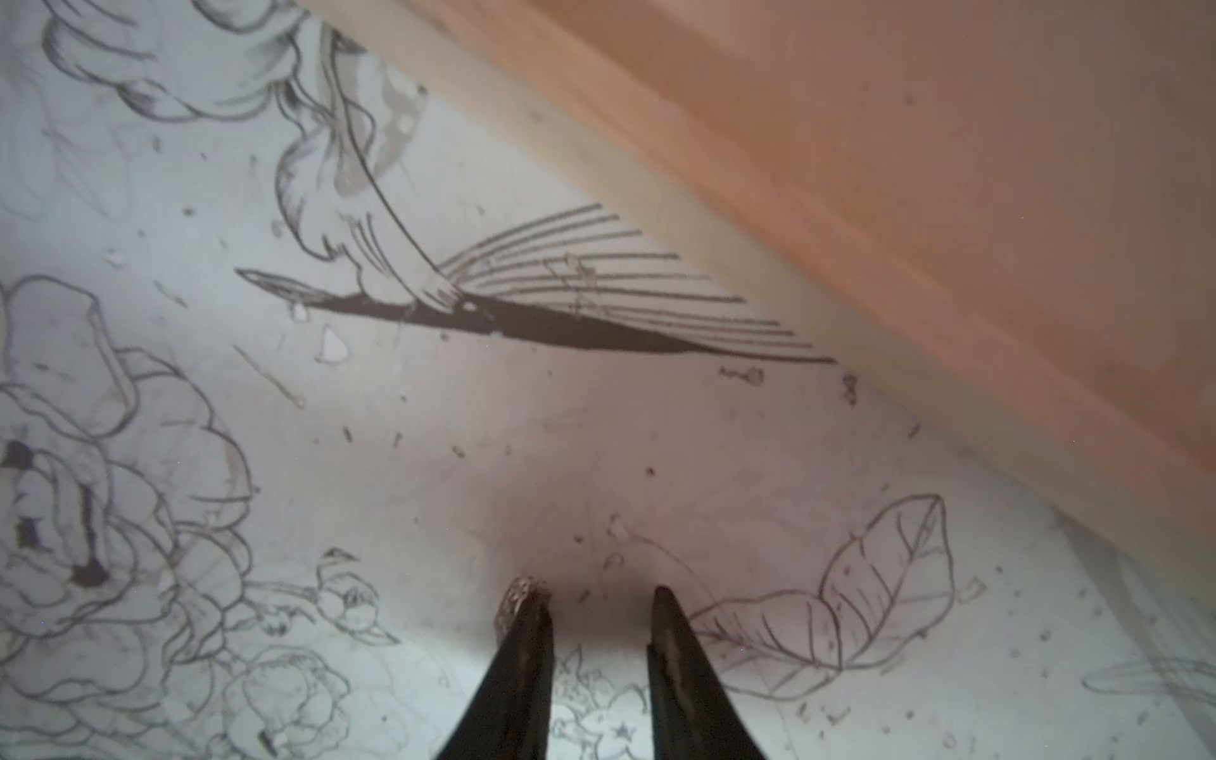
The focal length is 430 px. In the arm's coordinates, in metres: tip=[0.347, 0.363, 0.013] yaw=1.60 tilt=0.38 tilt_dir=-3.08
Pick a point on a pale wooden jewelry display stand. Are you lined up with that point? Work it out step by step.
Pale wooden jewelry display stand: at (921, 164)
Where the gripper would land: (599, 607)
Error right in the image ≈ 0.063 m
Error up in the image ≈ 0.090 m
Image right, in the arm's axes = (cos(yaw), sin(yaw)) = (cos(1.60), sin(1.60)) = (-0.029, 1.000)
Image up, in the arm's axes = (-sin(yaw), cos(yaw)) = (-1.000, -0.029)
Move = error right × image right + error up × image up = 0.063 × (-0.029, 1.000) + 0.090 × (-1.000, -0.029) = (-0.092, 0.060) m
Target = tip + move = (0.347, 0.363) + (-0.092, 0.060) = (0.255, 0.423) m
Length of the move = √((-0.092)² + 0.060²) = 0.110 m
Lined up (within 0.02 m)? 0.110 ≥ 0.02, so no
